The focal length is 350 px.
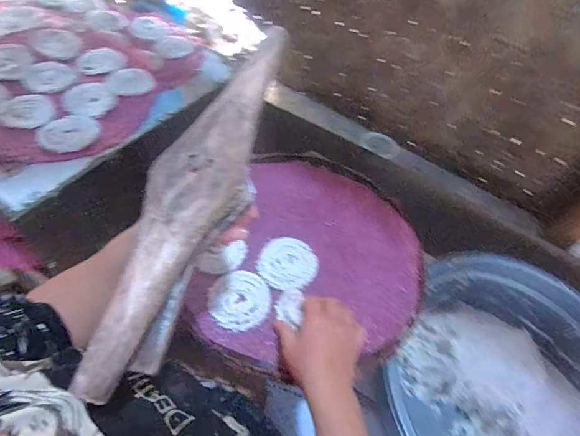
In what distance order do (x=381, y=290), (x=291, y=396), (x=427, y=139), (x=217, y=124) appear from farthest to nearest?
(x=427, y=139)
(x=291, y=396)
(x=381, y=290)
(x=217, y=124)

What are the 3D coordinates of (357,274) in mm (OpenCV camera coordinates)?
(100, 84, 517)

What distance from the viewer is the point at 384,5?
0.703 meters

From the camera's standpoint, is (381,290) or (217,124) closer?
(217,124)

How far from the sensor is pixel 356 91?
0.867 metres

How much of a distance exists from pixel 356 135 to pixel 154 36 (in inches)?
20.87

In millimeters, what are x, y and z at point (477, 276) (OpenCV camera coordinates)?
(336, 104, 625)

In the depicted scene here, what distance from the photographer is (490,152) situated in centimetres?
75.4

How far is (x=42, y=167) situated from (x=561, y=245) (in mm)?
932

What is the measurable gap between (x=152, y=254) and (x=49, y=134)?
471 millimetres

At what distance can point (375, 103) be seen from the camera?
0.856 meters

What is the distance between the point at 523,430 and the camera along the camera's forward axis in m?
0.533

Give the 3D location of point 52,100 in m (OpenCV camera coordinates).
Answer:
(-0.412, -0.203, 0.605)

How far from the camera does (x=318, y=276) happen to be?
0.501 m

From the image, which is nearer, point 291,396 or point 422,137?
point 291,396

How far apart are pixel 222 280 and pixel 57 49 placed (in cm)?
57.8

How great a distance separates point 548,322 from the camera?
619mm

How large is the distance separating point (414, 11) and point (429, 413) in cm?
73.8

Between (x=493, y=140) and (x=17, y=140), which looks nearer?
(x=17, y=140)

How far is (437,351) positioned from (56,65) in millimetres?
882

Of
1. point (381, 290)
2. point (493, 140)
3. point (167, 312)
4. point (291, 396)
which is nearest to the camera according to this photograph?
point (167, 312)

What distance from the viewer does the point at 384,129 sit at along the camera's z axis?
87.6cm

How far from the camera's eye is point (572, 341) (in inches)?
23.69
